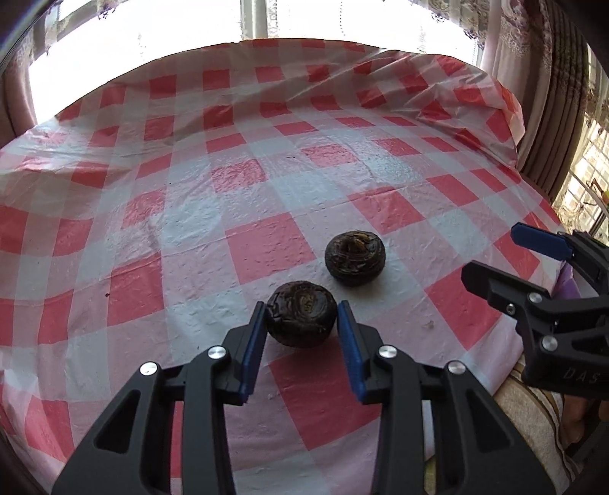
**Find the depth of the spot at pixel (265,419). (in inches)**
Approximately 3.9 in.

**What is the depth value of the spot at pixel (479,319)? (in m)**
Approximately 0.130 m.

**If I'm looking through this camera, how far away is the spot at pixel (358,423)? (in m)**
Approximately 0.096 m.

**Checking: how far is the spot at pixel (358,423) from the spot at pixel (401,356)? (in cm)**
Approximately 6.0 cm.

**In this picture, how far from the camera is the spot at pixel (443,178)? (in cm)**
Approximately 24.9 cm.

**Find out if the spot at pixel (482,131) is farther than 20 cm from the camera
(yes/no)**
Yes.

